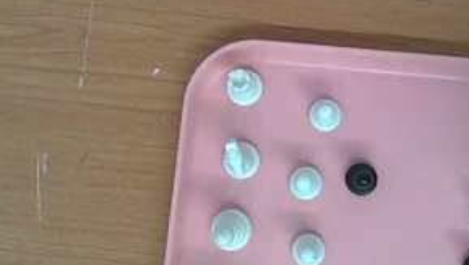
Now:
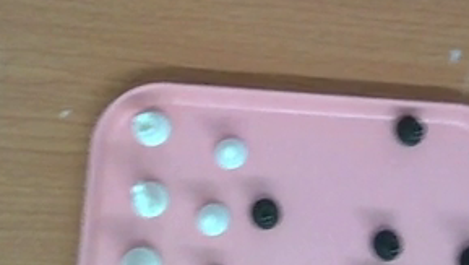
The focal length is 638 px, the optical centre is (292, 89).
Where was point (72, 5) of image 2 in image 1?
out of view
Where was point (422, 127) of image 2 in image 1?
out of view
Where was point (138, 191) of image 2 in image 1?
[230, 150]
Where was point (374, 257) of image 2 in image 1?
out of view
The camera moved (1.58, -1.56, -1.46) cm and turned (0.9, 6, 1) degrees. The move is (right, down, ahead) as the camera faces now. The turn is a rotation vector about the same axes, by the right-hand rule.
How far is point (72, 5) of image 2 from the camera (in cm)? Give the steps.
In image 1: out of view, so can't triangulate
Depth by eye ≈ 34.2 cm
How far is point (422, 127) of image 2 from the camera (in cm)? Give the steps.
In image 1: out of view, so can't triangulate
Depth by eye ≈ 33.4 cm
